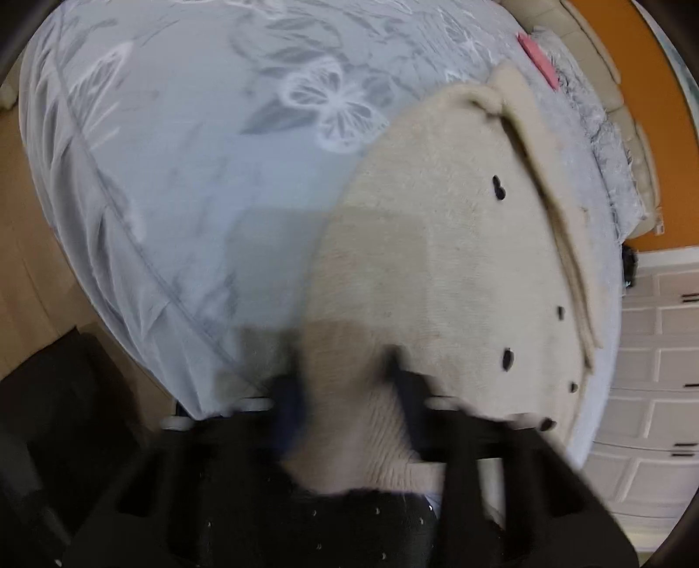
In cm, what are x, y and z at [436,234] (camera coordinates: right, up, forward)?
(4.6, 2.6, 13.6)

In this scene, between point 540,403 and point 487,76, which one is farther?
point 487,76

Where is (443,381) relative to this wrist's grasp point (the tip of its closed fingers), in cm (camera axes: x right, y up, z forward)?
(5.2, -1.8, 0.2)

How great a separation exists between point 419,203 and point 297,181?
0.205 feet

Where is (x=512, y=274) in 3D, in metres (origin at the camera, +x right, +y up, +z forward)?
(0.120, 0.007, 0.171)

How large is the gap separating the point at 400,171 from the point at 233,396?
13.4cm

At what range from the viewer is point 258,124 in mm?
106

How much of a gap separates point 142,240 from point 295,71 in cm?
12.0

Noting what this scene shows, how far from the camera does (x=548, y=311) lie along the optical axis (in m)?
0.204

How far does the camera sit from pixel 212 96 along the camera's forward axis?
3.72 inches

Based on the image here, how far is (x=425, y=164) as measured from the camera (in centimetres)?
13.8

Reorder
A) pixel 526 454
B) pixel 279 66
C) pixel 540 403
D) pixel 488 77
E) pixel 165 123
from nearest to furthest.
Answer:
pixel 526 454
pixel 165 123
pixel 279 66
pixel 540 403
pixel 488 77

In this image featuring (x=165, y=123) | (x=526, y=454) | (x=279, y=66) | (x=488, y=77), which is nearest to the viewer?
(x=526, y=454)

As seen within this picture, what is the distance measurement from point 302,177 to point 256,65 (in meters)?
0.077

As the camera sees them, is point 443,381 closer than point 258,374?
No

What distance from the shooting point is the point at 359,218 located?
4.65 inches

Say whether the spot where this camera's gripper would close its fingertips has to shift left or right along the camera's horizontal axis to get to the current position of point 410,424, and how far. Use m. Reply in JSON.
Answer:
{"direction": "right", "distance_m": 0.020}

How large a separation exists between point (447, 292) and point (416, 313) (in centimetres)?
2.4

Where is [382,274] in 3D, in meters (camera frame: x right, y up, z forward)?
(0.015, 0.005, 0.119)

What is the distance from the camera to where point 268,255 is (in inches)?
4.24

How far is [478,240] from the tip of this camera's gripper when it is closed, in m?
0.104

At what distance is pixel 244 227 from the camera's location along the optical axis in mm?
104

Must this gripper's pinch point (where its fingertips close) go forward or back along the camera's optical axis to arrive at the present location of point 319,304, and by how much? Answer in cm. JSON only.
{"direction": "back", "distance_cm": 2.1}

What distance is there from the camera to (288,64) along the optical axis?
113 millimetres

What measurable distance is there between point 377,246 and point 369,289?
0.020m

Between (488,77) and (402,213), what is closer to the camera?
(402,213)

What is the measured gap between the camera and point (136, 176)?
0.082 meters
